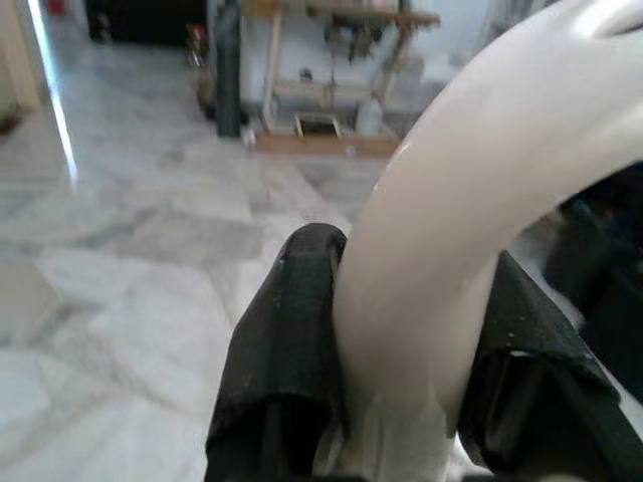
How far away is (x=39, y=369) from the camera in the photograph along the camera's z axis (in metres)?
0.916

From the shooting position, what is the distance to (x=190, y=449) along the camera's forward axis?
0.830m

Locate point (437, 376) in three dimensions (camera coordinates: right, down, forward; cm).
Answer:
(1.7, 2.0, 6.0)

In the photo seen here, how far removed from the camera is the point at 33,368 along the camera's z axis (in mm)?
916

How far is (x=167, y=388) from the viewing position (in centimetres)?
92.0

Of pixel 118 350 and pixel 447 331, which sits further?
pixel 118 350

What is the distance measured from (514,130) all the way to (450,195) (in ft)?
0.044

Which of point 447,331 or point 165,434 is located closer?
point 447,331

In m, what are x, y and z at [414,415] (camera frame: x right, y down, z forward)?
(0.014, 0.027, 0.064)

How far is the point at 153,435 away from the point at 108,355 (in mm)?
236

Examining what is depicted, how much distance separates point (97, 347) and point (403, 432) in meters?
1.090

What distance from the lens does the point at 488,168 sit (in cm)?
6.4

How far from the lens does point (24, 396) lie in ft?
2.856

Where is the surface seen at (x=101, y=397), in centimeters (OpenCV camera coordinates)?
(-48.2, 34.6, 88.7)

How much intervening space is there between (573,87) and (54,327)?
3.945 feet

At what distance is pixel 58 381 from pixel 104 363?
0.308ft

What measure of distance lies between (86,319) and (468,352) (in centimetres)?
117.7

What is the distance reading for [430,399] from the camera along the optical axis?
6.2 centimetres

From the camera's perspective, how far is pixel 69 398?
34.55 inches

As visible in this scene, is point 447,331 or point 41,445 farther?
point 41,445

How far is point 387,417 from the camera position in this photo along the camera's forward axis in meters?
0.064
